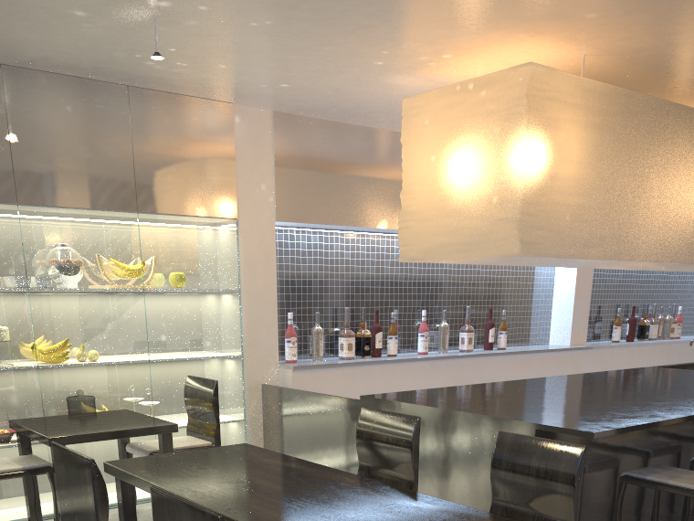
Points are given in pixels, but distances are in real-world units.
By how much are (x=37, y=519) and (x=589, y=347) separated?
269 cm

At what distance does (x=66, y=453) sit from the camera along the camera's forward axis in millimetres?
1236

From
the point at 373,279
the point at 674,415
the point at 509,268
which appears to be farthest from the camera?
the point at 509,268

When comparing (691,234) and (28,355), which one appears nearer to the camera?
(28,355)

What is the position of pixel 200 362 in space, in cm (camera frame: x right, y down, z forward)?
(-49, 32, 256)

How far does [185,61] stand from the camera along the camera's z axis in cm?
225

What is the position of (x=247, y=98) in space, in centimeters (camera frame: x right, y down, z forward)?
(-30, -46, 263)

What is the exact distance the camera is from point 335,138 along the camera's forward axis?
9.67 ft

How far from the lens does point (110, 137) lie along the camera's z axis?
2.43 meters

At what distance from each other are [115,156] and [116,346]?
1.75ft

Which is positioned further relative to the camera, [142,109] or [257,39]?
[142,109]

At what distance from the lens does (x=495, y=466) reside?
139 centimetres

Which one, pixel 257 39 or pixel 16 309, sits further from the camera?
pixel 16 309

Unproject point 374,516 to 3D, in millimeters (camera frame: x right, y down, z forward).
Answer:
(45, 387, 1145)

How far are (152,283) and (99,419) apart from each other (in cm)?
50

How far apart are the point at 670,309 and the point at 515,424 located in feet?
9.69

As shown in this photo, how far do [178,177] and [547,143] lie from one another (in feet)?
3.68

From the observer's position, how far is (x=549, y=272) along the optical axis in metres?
3.90

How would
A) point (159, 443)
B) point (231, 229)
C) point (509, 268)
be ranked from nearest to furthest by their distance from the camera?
point (159, 443) < point (231, 229) < point (509, 268)

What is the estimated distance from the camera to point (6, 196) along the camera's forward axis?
7.33ft

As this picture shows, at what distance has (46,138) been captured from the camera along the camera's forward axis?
7.60 ft

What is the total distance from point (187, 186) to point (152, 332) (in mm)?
456

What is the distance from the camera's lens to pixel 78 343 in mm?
2313
